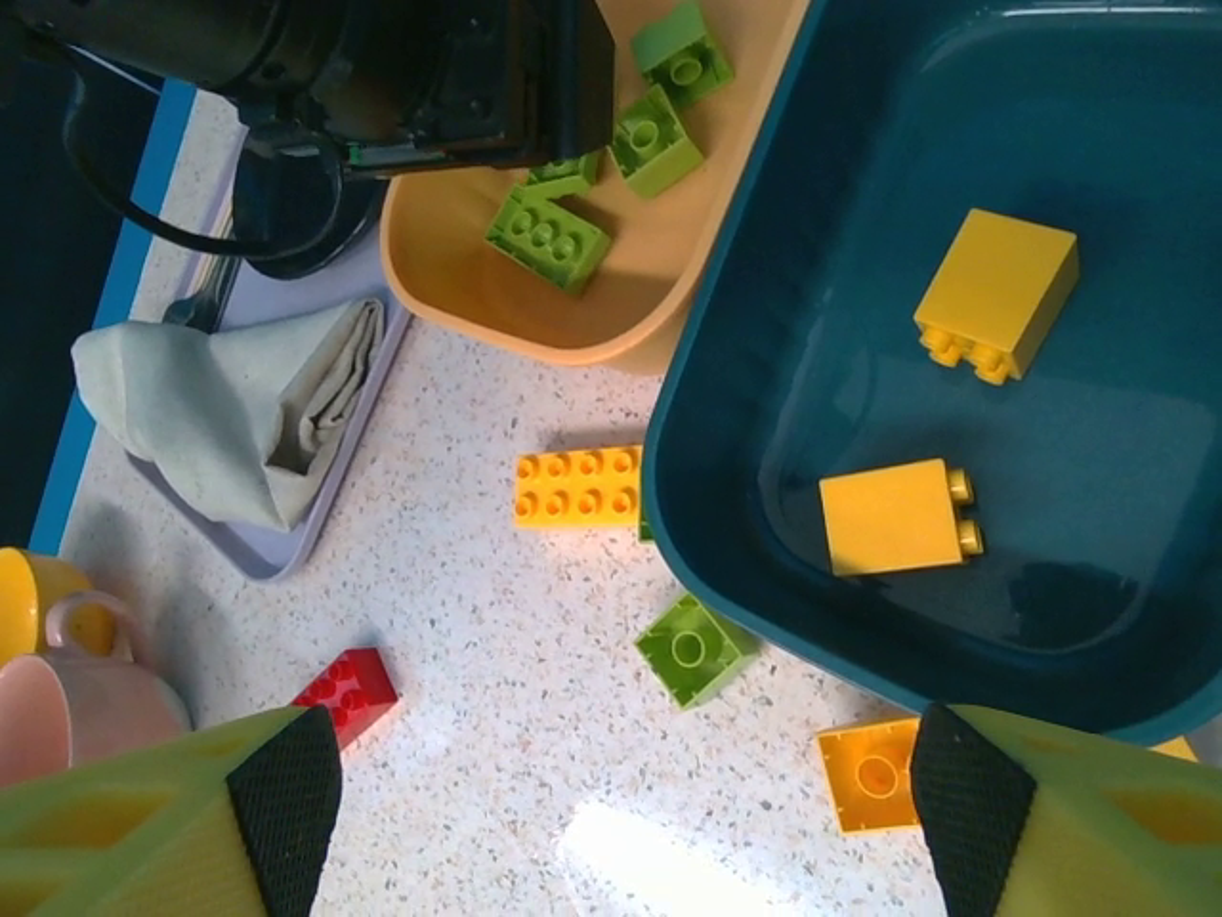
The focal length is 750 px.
Considering only the image's vertical axis, the way the pale cloth seen at (239, 411) lies from the small green lego seen at (694, 648) is up.
Since the small green lego seen at (694, 648) won't move, the pale cloth seen at (239, 411) must go to the right in the image to meet it.
The side of the image the small green lego seen at (694, 648) must move toward to reach the long yellow lego seen at (1007, 276) is the right.
the way the lavender tray seen at (264, 554) has to move sideways to be horizontally centred in the shot: right.
Pushing the long yellow lego seen at (1007, 276) to the pale cloth seen at (239, 411) moves it, in depth from the camera, farther
The way the pale cloth seen at (239, 411) must go, vertically in the frame, to land at the lavender tray seen at (264, 554) is down.
